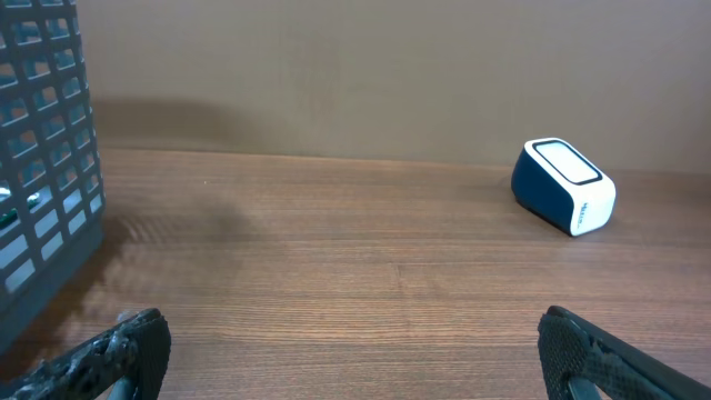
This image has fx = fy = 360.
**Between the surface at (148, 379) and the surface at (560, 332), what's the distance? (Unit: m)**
0.098 m

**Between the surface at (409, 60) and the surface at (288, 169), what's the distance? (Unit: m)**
0.252 m

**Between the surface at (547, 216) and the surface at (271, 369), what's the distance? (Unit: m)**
0.394 m

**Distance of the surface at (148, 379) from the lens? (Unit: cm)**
8.4 cm

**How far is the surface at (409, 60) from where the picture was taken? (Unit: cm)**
55.3 cm

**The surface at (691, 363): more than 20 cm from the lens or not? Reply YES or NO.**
YES

